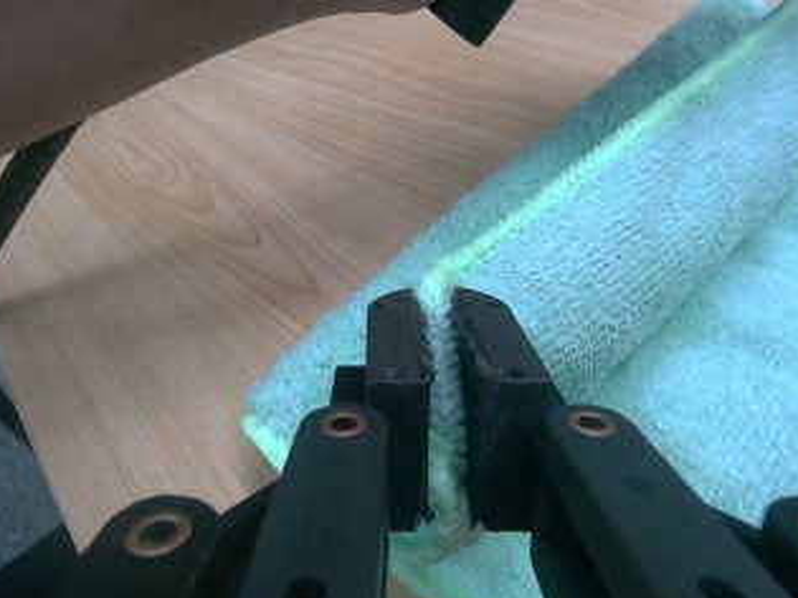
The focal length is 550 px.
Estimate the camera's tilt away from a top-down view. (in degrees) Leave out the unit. 44
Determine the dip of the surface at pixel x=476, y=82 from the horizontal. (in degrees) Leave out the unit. 0
